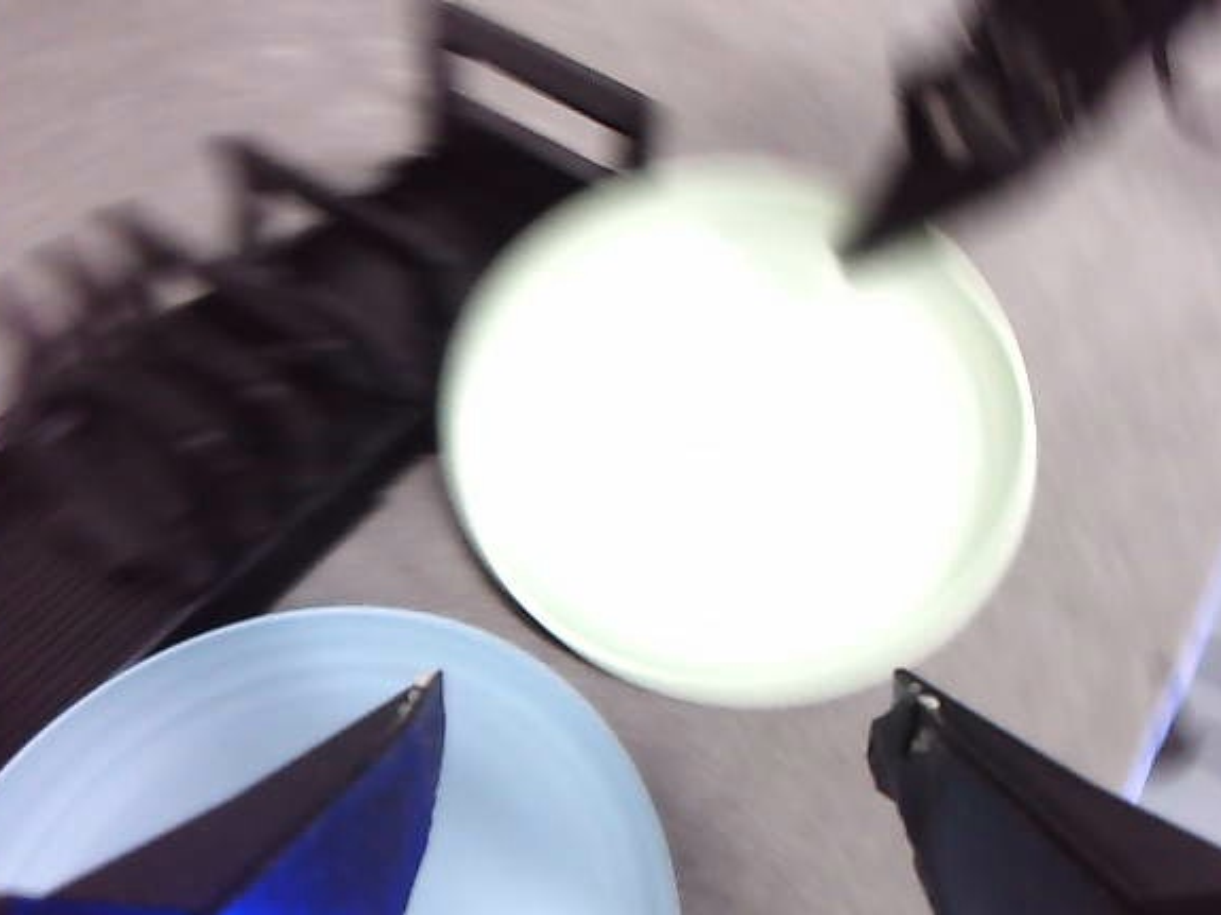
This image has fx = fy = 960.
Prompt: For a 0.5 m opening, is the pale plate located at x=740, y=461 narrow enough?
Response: Yes

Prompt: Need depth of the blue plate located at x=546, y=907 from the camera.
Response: Approximately 0.276 m

